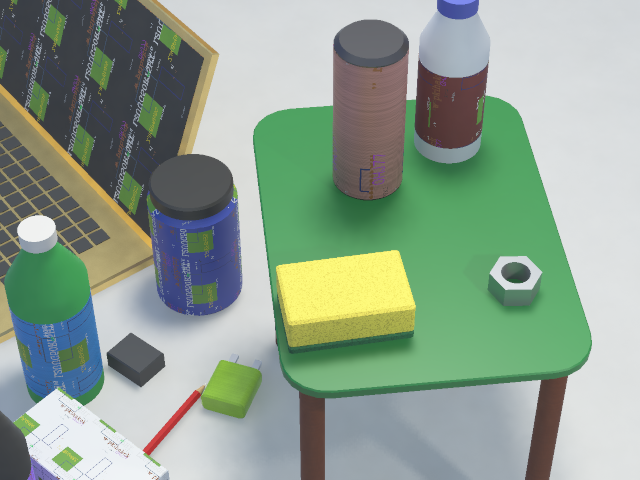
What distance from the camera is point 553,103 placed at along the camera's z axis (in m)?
1.576

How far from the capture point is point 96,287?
54.10 inches

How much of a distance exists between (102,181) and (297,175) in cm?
37.8

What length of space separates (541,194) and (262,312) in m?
0.350

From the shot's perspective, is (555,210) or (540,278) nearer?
(540,278)

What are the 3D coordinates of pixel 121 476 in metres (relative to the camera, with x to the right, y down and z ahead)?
(-0.153, 0.182, 1.140)

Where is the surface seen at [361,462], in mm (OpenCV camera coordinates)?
(35, 187, 1244)

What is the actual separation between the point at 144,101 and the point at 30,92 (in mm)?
202

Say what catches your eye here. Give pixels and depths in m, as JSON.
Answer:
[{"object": "sponge", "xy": [345, 301], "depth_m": 0.992}, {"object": "charger", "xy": [232, 387], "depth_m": 1.275}]

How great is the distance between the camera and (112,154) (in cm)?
143.0

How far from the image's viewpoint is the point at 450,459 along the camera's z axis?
49.05 inches

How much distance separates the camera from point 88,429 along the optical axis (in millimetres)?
1172

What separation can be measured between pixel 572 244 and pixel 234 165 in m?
0.350

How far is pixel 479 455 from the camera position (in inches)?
49.16

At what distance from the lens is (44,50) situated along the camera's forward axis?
1493 mm

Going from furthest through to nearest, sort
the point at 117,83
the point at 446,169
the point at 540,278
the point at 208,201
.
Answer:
the point at 117,83 > the point at 208,201 > the point at 446,169 > the point at 540,278

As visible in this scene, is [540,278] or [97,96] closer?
[540,278]

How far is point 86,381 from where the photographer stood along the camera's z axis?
1.270 m
